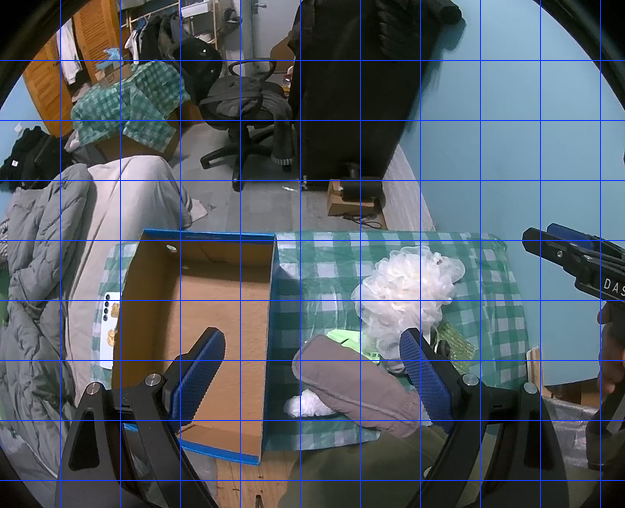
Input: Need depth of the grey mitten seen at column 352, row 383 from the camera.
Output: Approximately 29.4 cm.
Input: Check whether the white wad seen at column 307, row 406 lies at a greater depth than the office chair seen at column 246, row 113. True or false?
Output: False.
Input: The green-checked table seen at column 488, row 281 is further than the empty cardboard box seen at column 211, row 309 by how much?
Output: Approximately 5.8 cm.
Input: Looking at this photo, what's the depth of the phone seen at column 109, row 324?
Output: Approximately 34.3 cm.
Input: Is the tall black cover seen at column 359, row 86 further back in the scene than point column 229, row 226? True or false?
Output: False.
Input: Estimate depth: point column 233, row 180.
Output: Approximately 129.9 cm.
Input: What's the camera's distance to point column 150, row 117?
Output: Approximately 100.5 cm.
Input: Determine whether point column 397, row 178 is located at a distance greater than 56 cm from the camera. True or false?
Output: True.
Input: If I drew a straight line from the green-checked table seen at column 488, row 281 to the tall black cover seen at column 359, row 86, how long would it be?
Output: Approximately 83.1 cm.
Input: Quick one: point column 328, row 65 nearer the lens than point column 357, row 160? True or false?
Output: True.
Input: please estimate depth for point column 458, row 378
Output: Approximately 6.8 cm.
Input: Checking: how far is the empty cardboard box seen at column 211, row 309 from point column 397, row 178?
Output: Approximately 107.4 cm.
